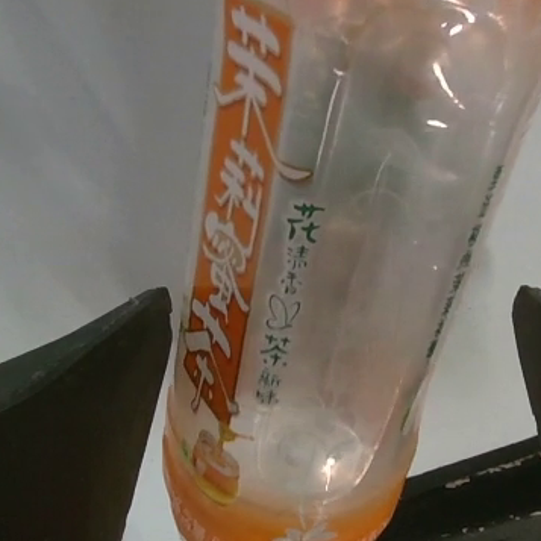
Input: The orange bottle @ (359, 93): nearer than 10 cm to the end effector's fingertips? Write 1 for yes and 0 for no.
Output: 1
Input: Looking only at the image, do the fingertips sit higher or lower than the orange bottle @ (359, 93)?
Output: lower
